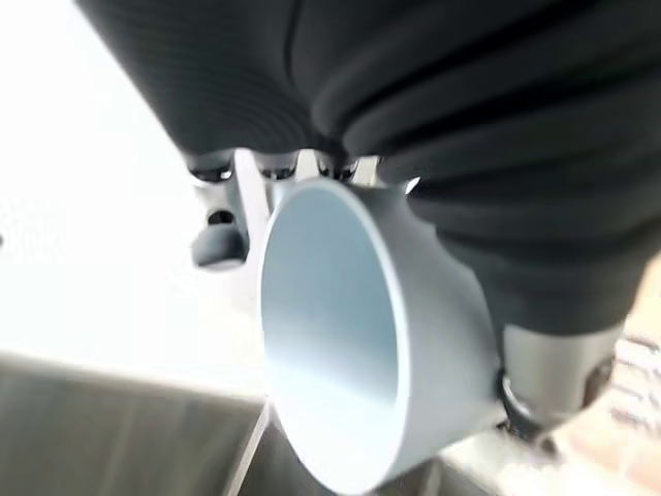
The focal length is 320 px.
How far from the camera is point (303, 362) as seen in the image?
152mm

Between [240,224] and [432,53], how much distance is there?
0.355 ft

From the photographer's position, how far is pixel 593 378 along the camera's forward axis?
0.073 metres

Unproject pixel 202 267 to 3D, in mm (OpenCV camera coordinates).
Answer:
(-56, 1, 136)

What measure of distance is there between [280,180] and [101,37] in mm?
73

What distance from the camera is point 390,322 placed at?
0.488 feet

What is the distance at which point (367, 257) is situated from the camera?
144 mm

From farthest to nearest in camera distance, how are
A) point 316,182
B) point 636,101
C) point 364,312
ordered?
point 364,312 → point 316,182 → point 636,101

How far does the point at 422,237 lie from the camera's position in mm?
81

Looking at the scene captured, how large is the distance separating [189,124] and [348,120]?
40 mm

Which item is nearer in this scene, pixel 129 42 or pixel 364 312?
pixel 129 42

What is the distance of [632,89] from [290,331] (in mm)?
139

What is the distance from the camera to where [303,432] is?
137mm

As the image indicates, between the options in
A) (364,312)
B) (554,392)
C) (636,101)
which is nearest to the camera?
(636,101)

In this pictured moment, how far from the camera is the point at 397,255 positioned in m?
0.077

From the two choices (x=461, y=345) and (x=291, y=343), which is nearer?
(x=461, y=345)

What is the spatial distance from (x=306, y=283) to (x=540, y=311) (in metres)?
0.106

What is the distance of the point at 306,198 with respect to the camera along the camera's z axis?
0.124 meters

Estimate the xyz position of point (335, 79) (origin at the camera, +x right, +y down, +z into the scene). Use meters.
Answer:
(0.000, -0.031, 0.055)

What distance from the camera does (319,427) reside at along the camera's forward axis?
13.6 cm

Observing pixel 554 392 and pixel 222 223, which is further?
pixel 222 223

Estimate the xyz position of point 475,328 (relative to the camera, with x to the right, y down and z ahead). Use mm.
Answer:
(35, 15, 80)

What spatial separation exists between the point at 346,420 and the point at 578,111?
0.423 ft
